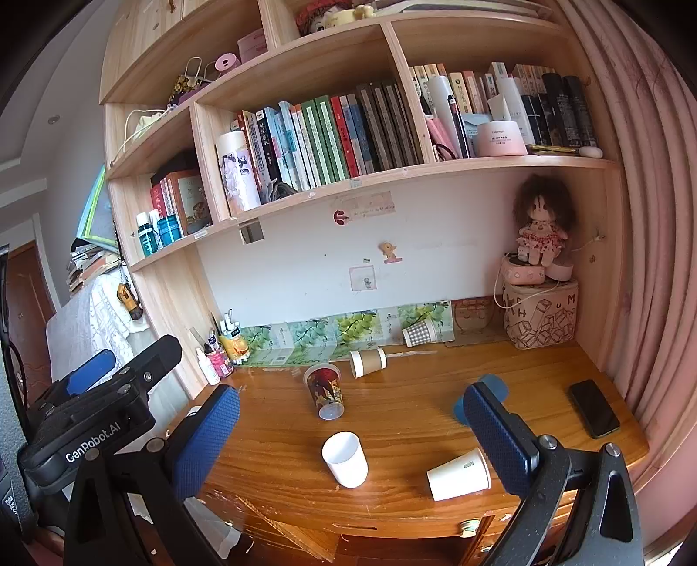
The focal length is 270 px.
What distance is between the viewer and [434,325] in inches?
27.56

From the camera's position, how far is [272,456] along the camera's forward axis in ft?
1.568

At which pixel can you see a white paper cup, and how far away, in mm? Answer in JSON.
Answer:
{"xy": [458, 475], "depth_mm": 302}

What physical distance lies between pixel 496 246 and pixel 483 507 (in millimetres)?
608

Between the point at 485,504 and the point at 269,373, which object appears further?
the point at 269,373

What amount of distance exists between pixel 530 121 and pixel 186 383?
1.098 meters

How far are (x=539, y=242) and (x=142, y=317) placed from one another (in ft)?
3.588

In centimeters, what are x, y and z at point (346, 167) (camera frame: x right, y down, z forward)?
(-1.2, -28.5, 49.5)

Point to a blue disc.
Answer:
[496, 387]

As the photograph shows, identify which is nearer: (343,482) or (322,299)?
(343,482)

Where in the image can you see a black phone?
(594,408)

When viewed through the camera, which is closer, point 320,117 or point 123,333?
point 320,117

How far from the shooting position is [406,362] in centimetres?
68.1

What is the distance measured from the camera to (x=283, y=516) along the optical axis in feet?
1.308

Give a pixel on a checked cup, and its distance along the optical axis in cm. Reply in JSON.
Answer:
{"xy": [420, 333], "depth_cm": 70.5}

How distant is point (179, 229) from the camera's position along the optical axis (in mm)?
614

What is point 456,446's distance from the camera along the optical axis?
1.333 feet

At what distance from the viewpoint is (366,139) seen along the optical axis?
46.8 centimetres

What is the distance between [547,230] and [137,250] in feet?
3.514

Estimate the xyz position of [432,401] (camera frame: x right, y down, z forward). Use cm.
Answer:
(17.0, 20.0, 52.9)

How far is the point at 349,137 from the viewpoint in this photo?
46.8 centimetres

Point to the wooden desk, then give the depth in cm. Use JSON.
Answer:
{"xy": [404, 418], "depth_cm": 50.6}

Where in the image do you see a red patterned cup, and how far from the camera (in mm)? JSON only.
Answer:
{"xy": [325, 391], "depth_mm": 552}
